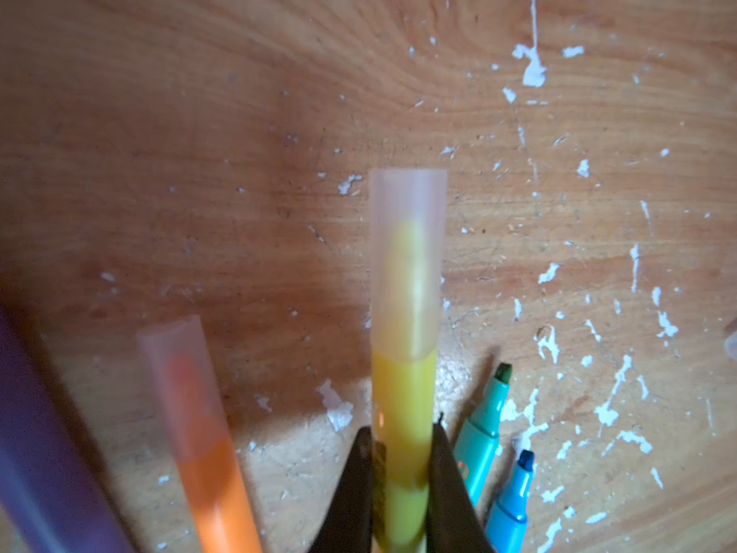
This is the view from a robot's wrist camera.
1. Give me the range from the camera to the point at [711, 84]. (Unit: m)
0.134 m
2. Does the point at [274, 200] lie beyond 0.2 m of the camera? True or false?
False
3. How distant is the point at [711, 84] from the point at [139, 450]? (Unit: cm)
27.3 cm
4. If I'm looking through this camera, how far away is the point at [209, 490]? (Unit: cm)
9.7 cm
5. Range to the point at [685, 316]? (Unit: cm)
15.5 cm
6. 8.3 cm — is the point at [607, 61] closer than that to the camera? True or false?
False
